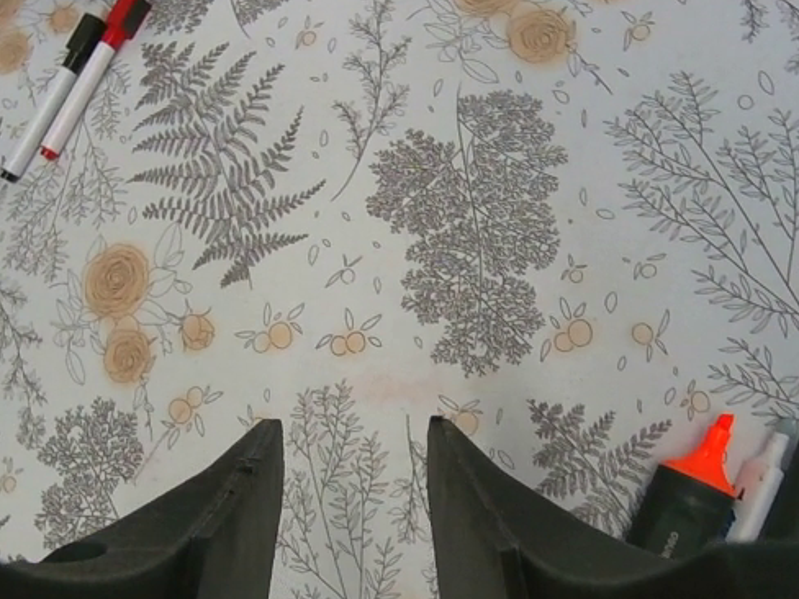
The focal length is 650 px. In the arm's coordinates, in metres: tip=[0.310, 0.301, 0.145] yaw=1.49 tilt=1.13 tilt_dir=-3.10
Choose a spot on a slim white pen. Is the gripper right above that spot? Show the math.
Slim white pen: at (89, 33)
Going straight down, the gripper lands at: (433, 468)
Offset right in the image ≈ -0.183 m
Offset up in the image ≈ 0.238 m
Image right, in the arm's axes = (cos(yaw), sin(yaw)) = (cos(1.49), sin(1.49)) = (0.081, 0.997)
Image up, in the arm's axes = (-sin(yaw), cos(yaw)) = (-0.997, 0.081)
Move = offset right × image right + offset up × image up = -0.183 × (0.081, 0.997) + 0.238 × (-0.997, 0.081) = (-0.252, -0.163) m
New position = tip + move = (0.310, 0.301) + (-0.252, -0.163) = (0.058, 0.138) m
Length of the move = √((-0.252)² + (-0.163)²) = 0.300 m
Lined up (within 0.02 m)? 0.300 ≥ 0.02, so no
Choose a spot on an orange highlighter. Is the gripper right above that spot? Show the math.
Orange highlighter: at (685, 508)
Going straight down, the gripper lands at: (433, 468)
Offset right in the image ≈ 0.092 m
Offset up in the image ≈ -0.017 m
Image right, in the arm's axes = (cos(yaw), sin(yaw)) = (cos(1.49), sin(1.49)) = (0.081, 0.997)
Image up, in the arm's axes = (-sin(yaw), cos(yaw)) = (-0.997, 0.081)
Move = offset right × image right + offset up × image up = 0.092 × (0.081, 0.997) + (-0.017) × (-0.997, 0.081) = (0.024, 0.090) m
New position = tip + move = (0.310, 0.301) + (0.024, 0.090) = (0.334, 0.391) m
Length of the move = √(0.024² + 0.090²) = 0.093 m
Lined up (within 0.02 m)? 0.093 ≥ 0.02, so no
